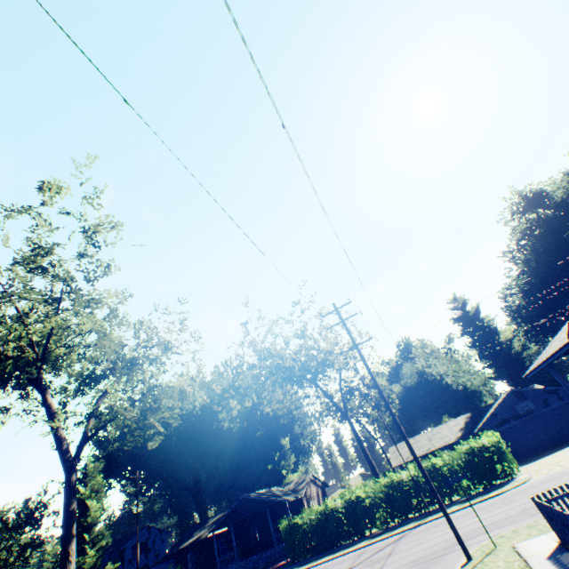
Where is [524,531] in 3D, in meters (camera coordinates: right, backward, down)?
(9.20, -10.88, 9.44)

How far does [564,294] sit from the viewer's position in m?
41.3

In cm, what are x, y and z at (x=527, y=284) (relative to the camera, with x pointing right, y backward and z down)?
(3678, -4303, -7)

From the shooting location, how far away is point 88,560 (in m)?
35.1

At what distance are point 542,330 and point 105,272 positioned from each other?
64.4 m

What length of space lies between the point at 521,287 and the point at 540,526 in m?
46.0

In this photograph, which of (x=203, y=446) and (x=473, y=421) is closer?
(x=473, y=421)

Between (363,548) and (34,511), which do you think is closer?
(363,548)

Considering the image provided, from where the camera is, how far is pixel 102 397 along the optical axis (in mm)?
17266

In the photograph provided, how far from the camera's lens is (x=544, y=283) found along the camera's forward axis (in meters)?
41.1

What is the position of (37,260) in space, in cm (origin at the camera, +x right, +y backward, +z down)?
(-1182, -1362, -117)

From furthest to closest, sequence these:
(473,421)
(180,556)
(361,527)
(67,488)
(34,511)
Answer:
(34,511) > (180,556) > (473,421) > (361,527) > (67,488)

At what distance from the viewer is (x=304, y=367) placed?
3831 cm

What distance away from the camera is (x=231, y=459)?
5816 centimetres

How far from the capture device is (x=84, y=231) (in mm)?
13852

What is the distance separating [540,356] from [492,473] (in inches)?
698

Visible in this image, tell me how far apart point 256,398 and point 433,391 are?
3773 centimetres

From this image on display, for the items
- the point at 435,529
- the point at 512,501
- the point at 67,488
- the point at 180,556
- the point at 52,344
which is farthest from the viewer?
the point at 180,556

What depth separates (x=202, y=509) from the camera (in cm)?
5962

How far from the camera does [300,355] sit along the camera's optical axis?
139 feet

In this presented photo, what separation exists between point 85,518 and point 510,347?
2678 inches

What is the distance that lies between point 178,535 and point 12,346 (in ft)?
264

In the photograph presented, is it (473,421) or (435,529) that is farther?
(473,421)
